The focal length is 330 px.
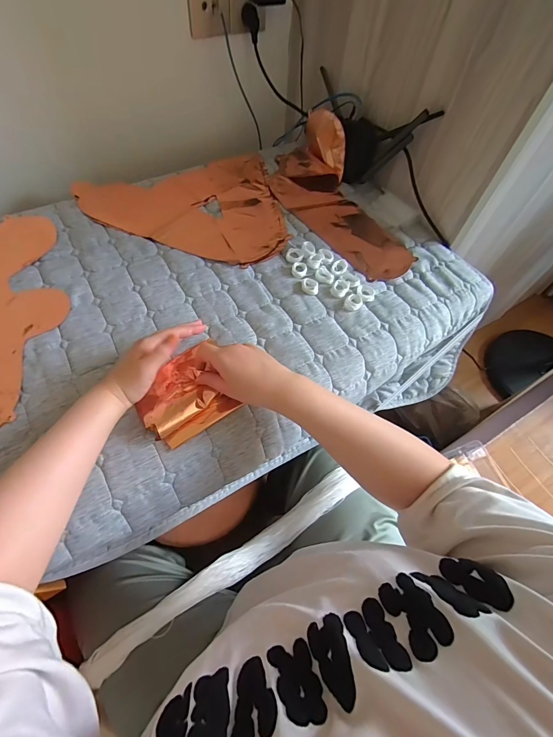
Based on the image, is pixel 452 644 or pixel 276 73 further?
pixel 276 73

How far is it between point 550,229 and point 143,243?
1.049m

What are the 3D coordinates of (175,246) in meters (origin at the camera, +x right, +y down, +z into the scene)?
(-0.186, -0.223, 0.609)

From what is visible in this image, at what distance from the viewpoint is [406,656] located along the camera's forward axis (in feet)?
0.722

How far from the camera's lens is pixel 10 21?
0.582 metres

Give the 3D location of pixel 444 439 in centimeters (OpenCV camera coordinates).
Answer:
(55.8, 23.5, 110.6)

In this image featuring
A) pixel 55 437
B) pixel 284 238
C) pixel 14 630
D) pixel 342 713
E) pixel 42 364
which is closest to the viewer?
pixel 342 713

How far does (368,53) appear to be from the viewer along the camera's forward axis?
0.613 metres

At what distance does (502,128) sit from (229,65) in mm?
552

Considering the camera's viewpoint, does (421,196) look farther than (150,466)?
Yes

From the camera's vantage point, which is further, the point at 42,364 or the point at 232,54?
the point at 232,54

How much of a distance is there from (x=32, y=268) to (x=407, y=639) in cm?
70.0

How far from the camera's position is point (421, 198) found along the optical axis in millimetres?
647

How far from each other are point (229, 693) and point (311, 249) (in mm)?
586

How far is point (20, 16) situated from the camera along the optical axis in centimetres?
58.4

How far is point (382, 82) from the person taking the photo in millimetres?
613

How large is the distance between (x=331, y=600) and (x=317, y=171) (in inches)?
30.24

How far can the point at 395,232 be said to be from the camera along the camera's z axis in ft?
2.143

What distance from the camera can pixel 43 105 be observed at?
66.8 centimetres

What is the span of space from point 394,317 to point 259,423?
28.5cm

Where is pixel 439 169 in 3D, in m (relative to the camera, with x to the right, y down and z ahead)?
(0.293, -0.357, 0.597)

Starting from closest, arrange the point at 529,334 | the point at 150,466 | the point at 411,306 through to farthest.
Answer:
1. the point at 150,466
2. the point at 411,306
3. the point at 529,334

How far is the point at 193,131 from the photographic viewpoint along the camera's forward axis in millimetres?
780
